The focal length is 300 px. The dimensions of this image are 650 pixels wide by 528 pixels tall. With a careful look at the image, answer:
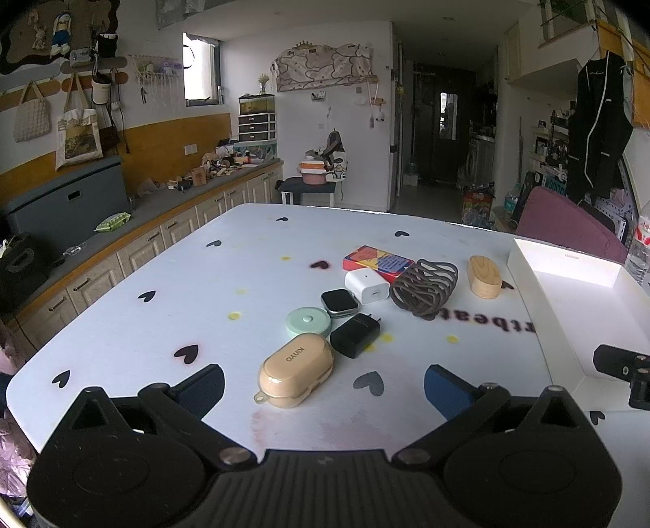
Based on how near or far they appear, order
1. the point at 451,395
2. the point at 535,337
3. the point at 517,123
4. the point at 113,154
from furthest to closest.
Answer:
the point at 517,123
the point at 113,154
the point at 535,337
the point at 451,395

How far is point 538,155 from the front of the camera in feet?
5.128

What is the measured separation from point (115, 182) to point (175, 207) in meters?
0.406

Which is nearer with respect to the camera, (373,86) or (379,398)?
(379,398)

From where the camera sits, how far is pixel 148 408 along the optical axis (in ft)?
0.245

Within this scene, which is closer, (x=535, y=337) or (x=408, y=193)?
(x=535, y=337)

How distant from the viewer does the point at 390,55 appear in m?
2.008

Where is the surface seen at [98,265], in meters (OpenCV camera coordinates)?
(-1.067, -0.145, 1.136)

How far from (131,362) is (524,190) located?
2.503 meters

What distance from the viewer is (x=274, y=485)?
0.163 feet

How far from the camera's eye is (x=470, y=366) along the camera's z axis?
27.9 cm

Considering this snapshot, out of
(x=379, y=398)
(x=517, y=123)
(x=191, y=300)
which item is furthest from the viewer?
(x=517, y=123)

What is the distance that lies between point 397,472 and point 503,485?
0.075ft

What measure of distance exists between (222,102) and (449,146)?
10.215 ft

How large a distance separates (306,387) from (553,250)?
473mm

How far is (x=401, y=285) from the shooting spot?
0.331 metres

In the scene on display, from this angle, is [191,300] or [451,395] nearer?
[451,395]

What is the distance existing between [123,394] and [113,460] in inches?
10.02

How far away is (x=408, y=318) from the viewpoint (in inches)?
13.65

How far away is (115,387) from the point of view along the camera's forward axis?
248 mm

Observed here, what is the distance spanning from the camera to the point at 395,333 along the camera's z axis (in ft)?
1.065

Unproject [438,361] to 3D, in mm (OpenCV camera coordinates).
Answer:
(115, 66, 287)

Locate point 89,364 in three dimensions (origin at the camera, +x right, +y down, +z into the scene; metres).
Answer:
(-0.274, 0.080, 0.269)
